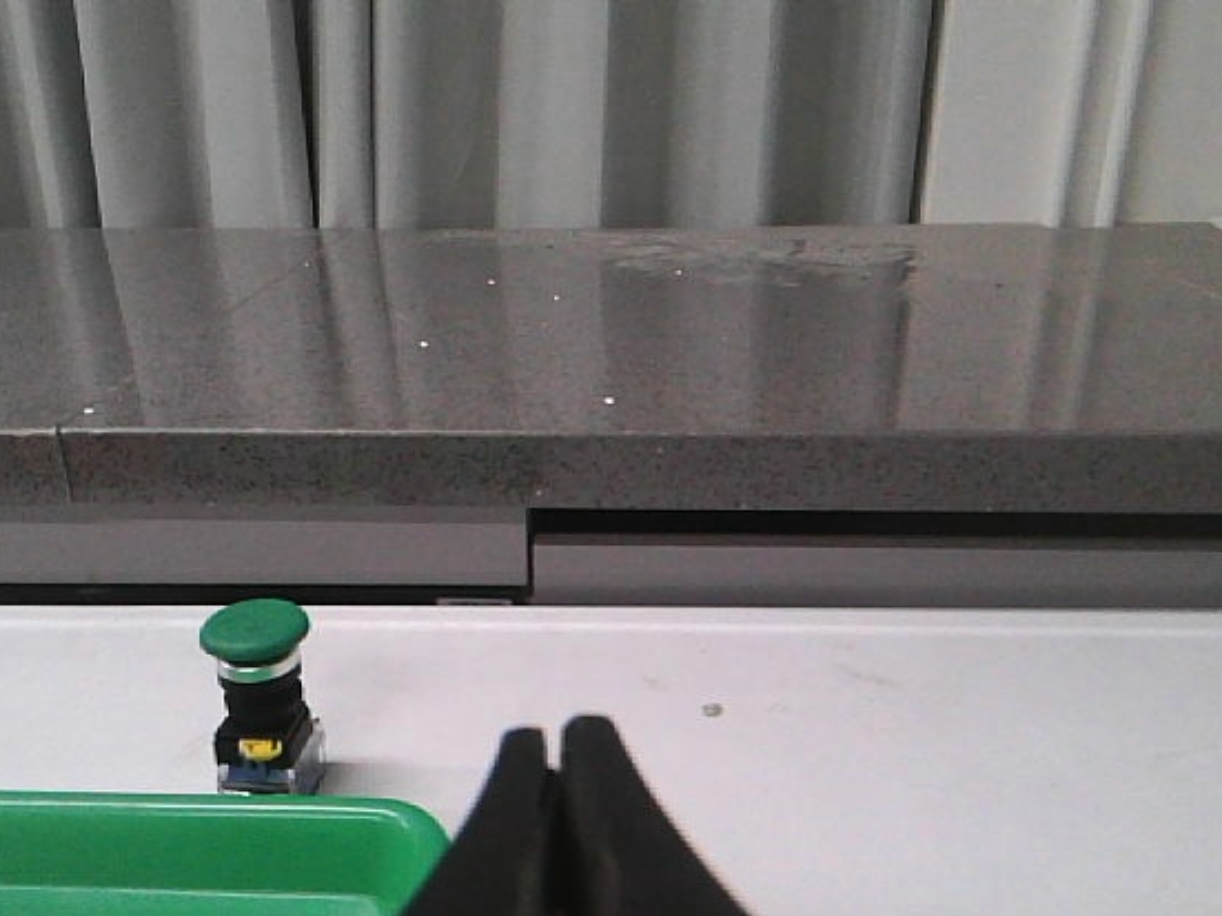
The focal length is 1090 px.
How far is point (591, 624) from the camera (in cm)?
54.3
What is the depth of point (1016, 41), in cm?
93.5
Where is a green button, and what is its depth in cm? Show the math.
Pixel: (256, 630)
Edges: (200, 632), (307, 632)
Size in the image = 307 - 200 = 107 px
Physical size ≈ 3.7 cm
Depth = focal length * physical size / size in the image = 1090 * 3.7 / 107 = 37.7 cm
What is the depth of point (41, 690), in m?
0.495
